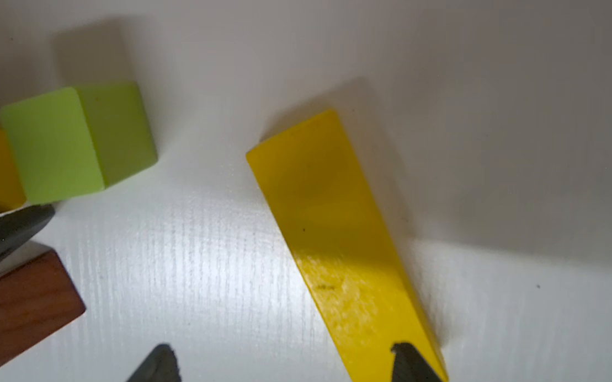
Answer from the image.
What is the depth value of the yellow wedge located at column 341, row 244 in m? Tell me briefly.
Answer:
Maybe 0.117 metres.
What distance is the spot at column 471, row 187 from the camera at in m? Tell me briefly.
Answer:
The camera is 0.126 metres from the spot at column 471, row 187.
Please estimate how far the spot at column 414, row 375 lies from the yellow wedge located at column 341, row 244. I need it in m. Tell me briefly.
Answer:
Roughly 0.039 metres in a straight line.
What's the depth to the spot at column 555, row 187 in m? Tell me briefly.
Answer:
It's 0.123 metres away.
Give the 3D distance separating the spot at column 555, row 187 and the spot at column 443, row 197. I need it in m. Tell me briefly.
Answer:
Around 0.033 metres, point to point.
